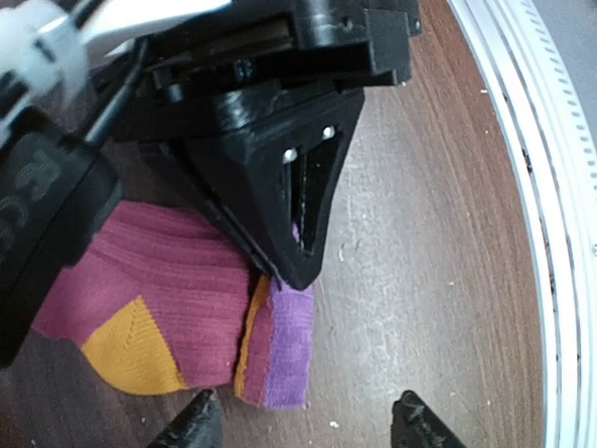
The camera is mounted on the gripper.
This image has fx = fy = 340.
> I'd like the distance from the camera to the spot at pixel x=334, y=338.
15.6 cm.
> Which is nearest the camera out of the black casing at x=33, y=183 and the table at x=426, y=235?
The black casing.
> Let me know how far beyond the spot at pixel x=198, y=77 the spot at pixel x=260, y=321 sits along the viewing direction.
5.3 cm.
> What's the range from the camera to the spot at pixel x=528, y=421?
17.1 cm.
